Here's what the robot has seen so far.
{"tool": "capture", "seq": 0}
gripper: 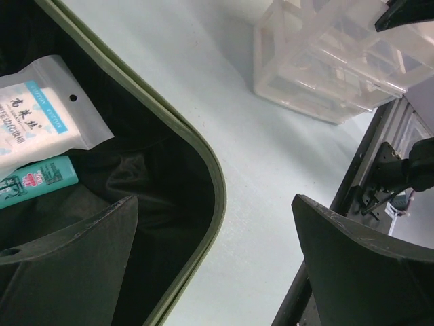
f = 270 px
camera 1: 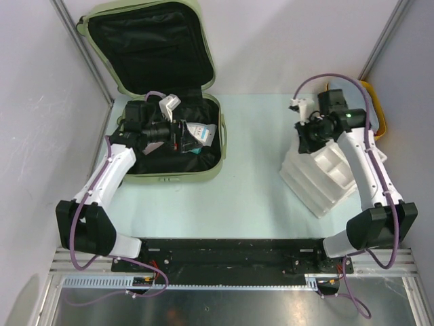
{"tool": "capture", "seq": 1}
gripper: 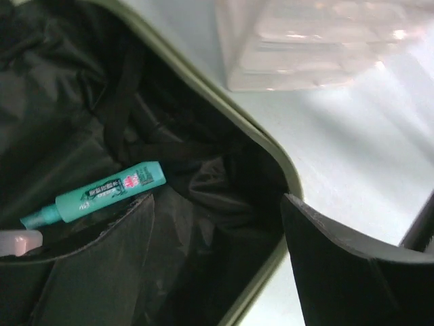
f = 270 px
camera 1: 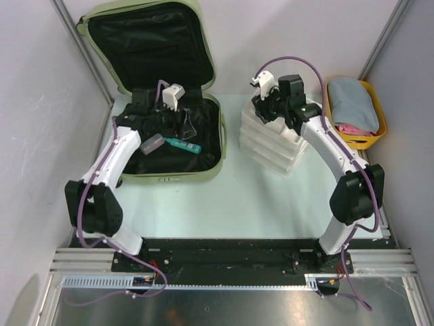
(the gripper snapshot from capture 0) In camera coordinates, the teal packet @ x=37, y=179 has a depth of 28.2 cm.
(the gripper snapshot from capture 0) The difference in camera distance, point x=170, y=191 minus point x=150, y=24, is -8.7 cm.
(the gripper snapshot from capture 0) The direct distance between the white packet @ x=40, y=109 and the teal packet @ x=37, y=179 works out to 7.5 cm.
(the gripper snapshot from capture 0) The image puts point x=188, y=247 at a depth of 28.4 cm.
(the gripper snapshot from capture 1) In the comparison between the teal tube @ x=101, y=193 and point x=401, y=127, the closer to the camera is the teal tube @ x=101, y=193.
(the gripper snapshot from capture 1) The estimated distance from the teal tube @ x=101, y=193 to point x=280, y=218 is 21.4 cm.
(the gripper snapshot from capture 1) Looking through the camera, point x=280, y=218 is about 30.6 cm away.
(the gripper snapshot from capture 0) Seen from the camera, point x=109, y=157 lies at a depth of 30.9 cm.
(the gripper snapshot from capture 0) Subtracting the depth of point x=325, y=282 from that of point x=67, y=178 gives 19.3 cm.
